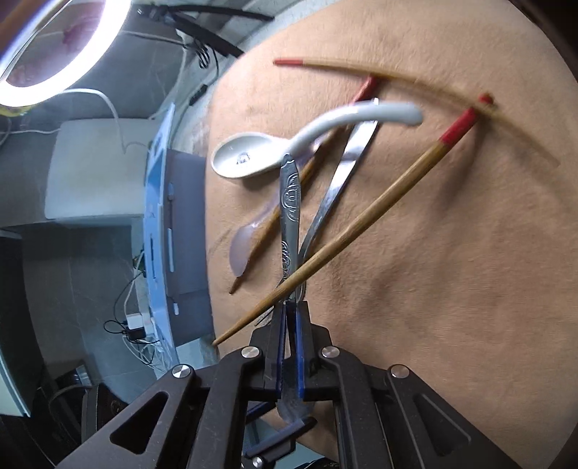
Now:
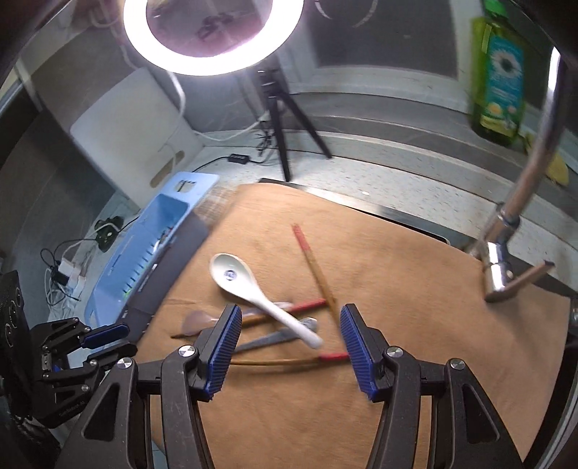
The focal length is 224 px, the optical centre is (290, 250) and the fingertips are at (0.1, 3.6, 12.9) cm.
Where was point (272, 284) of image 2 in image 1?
[295, 121]
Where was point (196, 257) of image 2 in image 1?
[207, 186]
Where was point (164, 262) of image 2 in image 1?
[178, 220]
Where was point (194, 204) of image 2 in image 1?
[166, 143]
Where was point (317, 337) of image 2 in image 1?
[411, 106]
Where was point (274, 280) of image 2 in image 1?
[295, 117]
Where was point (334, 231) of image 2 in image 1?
[319, 30]
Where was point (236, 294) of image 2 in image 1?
[261, 168]
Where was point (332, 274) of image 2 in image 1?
[355, 55]
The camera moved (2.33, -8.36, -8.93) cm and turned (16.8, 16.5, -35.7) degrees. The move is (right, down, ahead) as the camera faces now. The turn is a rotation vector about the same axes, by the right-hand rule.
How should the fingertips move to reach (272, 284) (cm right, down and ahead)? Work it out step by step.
Same point in image 1: (295, 121)
Lens distortion: too large to triangulate
Depth by eye: about 25.7 cm
Right of the camera = (x - centre x) * depth / focal length = (272 - 290) * 25.7 / 224 = -2.1 cm
Down from the camera = (y - centre y) * depth / focal length = (284 - 250) * 25.7 / 224 = 3.9 cm
Offset = (right, down, depth) - fingertips = (-2.1, 3.9, 25.7) - (0.1, 3.6, 12.9) = (-2.2, 0.3, 12.8) cm
Is that point where the fingertips would close? no
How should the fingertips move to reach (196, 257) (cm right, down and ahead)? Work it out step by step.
Same point in image 1: (207, 186)
Lens distortion: too large to triangulate
Depth by eye: about 31.6 cm
Right of the camera: about -14.1 cm
Down from the camera: about 1.1 cm
Offset = (right, down, depth) - fingertips = (-14.1, 1.1, 31.6) - (0.1, 3.6, 12.9) = (-14.2, -2.5, 18.7) cm
Is that point where the fingertips would close? no
